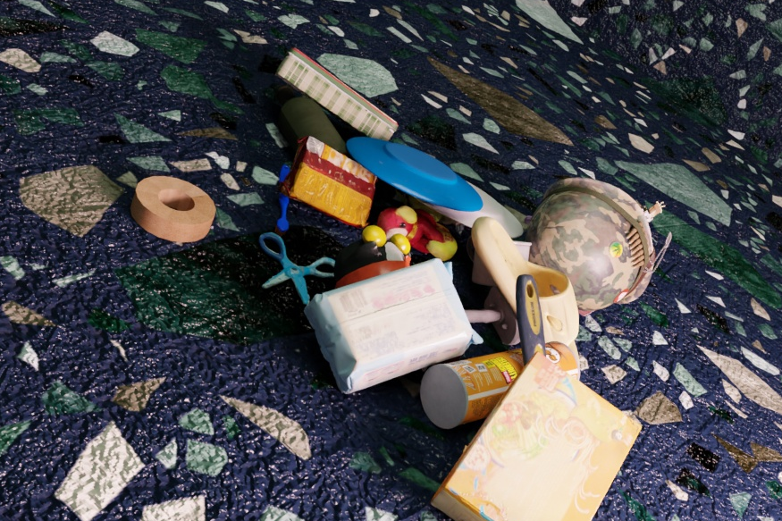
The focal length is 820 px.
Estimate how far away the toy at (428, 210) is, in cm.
129.9
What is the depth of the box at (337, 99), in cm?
133.0
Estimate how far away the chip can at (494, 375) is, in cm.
101.0
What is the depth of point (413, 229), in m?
1.174
